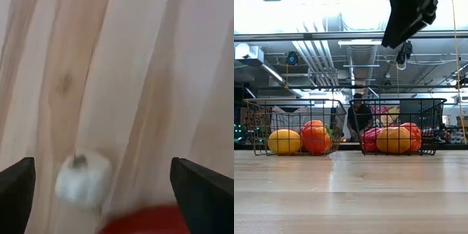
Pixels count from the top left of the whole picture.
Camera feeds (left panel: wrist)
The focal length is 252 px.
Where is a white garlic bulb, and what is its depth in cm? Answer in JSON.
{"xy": [83, 179], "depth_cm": 17.7}
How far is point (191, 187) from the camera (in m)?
0.09
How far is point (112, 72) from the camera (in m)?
0.20
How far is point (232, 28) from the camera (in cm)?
17.2
